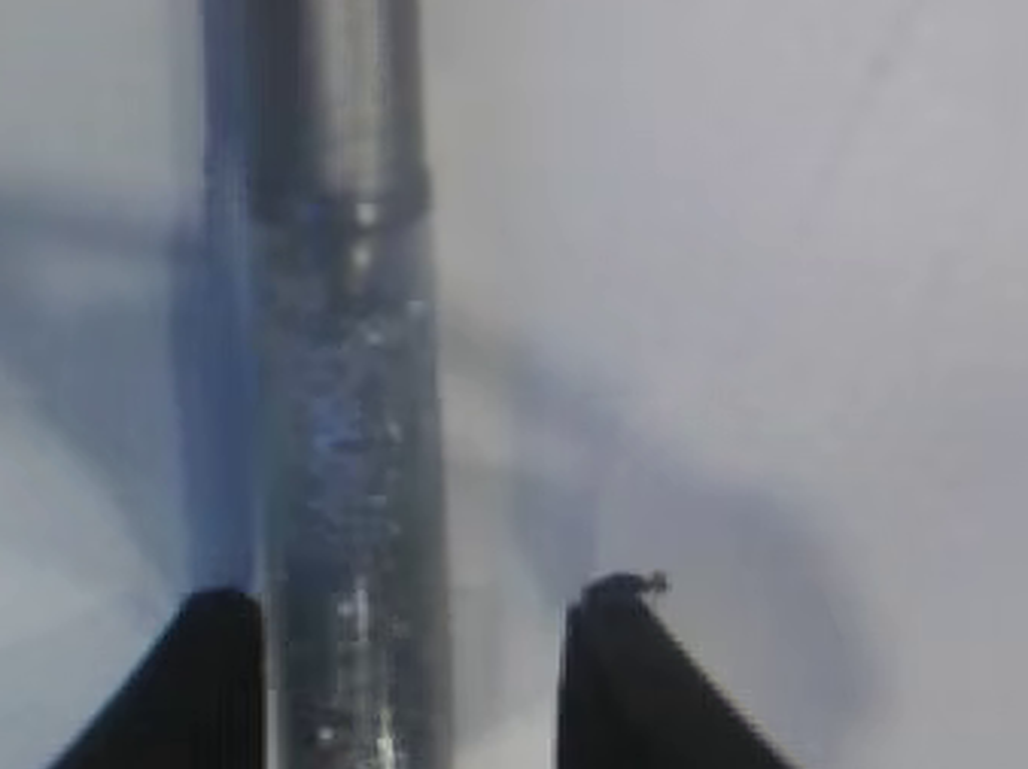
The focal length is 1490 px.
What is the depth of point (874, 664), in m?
0.13
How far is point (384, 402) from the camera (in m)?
0.12
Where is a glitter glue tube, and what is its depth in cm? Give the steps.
Location: (336, 196)
Edges: (256, 417), (435, 410)
Size in pixels = √((435 − 256)² + (417 − 410)²) = 179 px
Physical size ≈ 1.4 cm
Depth = focal length × physical size ÷ size in pixels = 1490 × 1.4 ÷ 179 = 11.7 cm
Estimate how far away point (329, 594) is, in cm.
11.7
